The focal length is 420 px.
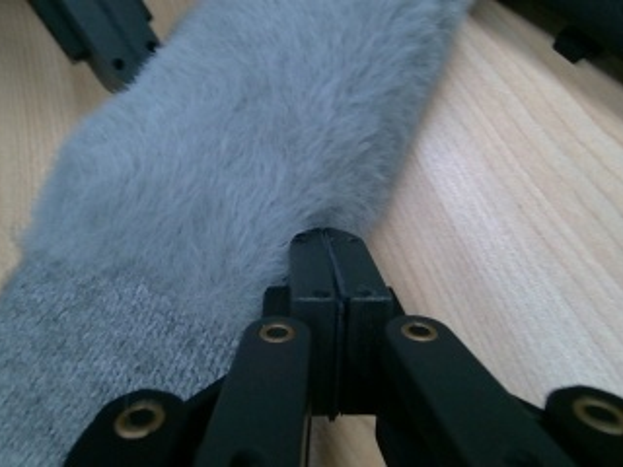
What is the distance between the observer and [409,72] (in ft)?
0.41

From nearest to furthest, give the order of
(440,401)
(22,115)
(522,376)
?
(440,401) < (522,376) < (22,115)

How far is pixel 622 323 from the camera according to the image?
11.3 cm

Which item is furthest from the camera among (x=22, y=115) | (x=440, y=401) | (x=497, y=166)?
(x=22, y=115)

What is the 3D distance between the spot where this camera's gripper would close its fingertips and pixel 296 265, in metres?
0.03

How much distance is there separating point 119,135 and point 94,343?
61 millimetres

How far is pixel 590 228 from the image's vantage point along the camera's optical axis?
0.12 metres

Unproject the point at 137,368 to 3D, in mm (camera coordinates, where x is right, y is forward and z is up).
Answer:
(-39, 93, -30)

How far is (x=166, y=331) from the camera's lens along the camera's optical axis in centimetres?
9.6

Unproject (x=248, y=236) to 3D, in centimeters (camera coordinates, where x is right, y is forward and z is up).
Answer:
(-1.6, 10.2, -0.1)

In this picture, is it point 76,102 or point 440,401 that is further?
point 76,102

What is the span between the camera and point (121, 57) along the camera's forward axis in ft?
0.37

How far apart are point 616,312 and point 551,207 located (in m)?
0.03

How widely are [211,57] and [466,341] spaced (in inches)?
4.32

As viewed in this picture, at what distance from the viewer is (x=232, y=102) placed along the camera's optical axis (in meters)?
0.12

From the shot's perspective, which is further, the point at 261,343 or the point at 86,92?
the point at 86,92

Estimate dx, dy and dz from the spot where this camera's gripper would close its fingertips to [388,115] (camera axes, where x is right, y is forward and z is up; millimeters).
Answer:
(18, 3, 38)

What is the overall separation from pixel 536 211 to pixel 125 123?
123mm

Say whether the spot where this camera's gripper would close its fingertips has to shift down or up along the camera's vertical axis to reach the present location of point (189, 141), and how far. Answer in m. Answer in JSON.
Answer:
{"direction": "up", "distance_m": 0.033}

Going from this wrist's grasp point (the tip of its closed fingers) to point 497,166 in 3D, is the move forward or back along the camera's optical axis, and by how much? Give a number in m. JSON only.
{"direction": "forward", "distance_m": 0.019}

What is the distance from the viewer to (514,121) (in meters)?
0.14

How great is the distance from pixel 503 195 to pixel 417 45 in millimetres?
51

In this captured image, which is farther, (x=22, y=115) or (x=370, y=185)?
(x=22, y=115)

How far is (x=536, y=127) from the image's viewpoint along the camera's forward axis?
0.14 meters

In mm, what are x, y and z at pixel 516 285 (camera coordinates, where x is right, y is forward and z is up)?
(56, 119, -14)

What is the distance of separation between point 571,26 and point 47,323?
181mm

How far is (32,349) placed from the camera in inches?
4.17
